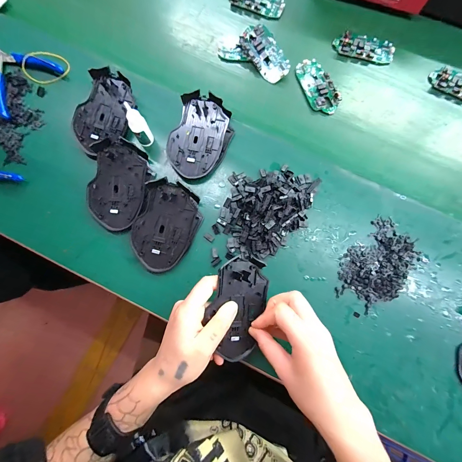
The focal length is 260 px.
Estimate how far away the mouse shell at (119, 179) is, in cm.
34.7
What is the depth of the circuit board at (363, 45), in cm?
42.3
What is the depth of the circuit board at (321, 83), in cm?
40.1
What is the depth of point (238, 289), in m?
0.290
